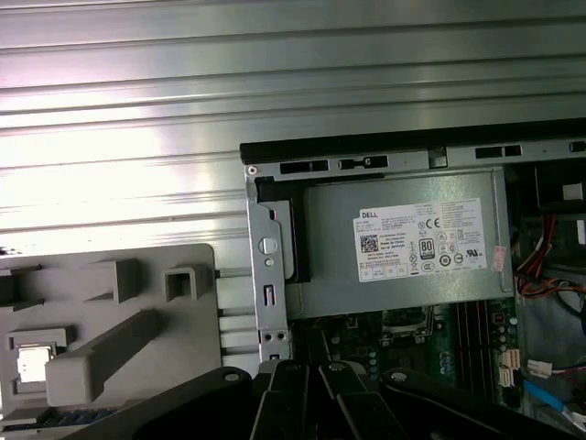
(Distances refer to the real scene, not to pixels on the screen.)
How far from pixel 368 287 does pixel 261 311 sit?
0.065 metres

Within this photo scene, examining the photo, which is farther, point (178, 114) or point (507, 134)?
point (178, 114)

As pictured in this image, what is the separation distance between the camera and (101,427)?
7.8cm

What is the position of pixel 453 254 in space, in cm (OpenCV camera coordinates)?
(9.7, 1.6, 21.5)

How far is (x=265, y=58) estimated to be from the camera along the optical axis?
1.202 ft

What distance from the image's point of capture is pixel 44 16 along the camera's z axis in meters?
0.363

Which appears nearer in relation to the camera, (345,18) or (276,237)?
(276,237)

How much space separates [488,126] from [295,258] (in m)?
0.133

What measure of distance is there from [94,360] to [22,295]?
190mm

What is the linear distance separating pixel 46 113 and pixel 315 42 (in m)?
0.282

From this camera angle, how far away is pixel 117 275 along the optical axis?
32.4cm

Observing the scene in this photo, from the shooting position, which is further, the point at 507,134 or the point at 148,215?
the point at 148,215

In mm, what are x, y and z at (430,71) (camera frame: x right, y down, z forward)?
(143, -160, 369)

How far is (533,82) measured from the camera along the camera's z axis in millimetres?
371

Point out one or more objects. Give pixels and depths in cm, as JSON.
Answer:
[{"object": "cpu", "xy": [28, 362], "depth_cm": 34.4}, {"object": "grey fixture plate", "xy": [188, 368], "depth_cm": 36.2}]

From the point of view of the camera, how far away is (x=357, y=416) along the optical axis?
0.084 meters

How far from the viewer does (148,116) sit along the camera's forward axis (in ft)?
1.198

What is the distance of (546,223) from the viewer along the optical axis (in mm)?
319
